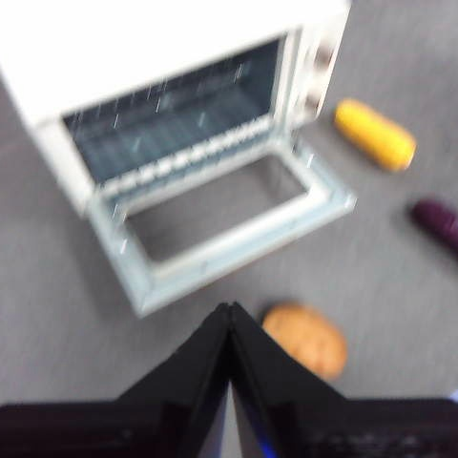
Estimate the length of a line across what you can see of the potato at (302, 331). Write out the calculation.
Actual span ≈ 11.1 cm
Edge pixels: (267, 304), (345, 364)
Apparent span = √((345 − 267)² + (364 − 304)²) = 98 px
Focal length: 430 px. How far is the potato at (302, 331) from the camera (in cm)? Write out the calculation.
Depth = focal length × actual span ÷ apparent span = 430 × 11.1 ÷ 98 = 48.7 cm
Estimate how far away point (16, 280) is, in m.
0.534
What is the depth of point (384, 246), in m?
0.557
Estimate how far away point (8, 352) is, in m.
0.493
